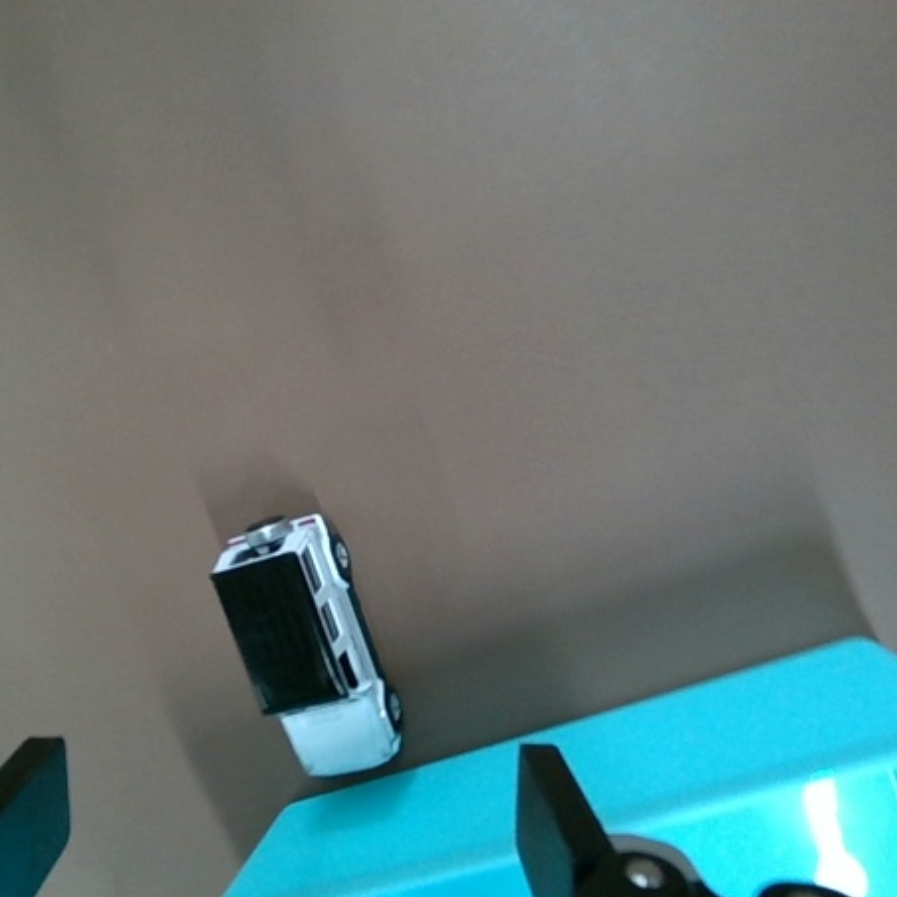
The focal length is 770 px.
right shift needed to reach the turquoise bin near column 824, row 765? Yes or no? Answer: Yes.
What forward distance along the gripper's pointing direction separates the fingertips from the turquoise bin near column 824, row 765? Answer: Approximately 3.2 in.
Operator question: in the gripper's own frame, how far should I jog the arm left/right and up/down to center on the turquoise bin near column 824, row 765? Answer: Right by 6.6 in and down by 1.8 in.
